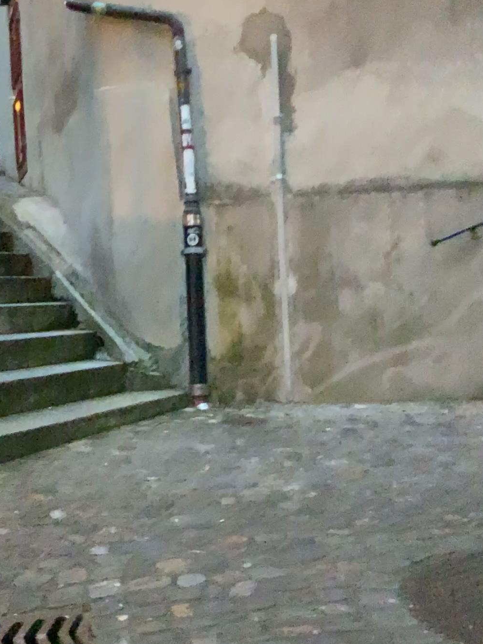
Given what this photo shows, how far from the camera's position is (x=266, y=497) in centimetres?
284

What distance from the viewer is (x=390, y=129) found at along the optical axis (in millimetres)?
4784

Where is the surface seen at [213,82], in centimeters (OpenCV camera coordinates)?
(-18, -152, 479)

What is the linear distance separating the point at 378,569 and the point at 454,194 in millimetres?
3139

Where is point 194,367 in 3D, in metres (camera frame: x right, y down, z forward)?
(-0.28, 0.28, 4.62)

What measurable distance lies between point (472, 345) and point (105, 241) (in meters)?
2.39

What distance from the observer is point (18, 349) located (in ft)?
13.9

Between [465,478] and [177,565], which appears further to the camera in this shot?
[465,478]

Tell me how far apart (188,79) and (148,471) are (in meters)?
2.69

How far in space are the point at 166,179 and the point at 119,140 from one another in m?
0.41

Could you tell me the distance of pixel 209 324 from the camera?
4.66 m

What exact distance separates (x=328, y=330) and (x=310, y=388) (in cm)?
37

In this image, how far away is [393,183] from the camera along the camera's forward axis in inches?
187

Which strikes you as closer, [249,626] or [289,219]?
[249,626]

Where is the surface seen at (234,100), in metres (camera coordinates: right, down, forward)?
(-0.04, -1.40, 4.79)

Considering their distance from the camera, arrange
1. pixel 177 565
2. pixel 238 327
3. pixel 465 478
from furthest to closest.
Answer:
1. pixel 238 327
2. pixel 465 478
3. pixel 177 565

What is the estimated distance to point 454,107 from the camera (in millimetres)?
4803

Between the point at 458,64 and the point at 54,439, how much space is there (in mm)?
3381

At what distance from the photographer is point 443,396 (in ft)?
14.9

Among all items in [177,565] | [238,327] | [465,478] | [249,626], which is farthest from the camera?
[238,327]

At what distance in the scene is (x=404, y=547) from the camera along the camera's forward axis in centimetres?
230

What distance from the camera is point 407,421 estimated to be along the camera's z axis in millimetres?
3899
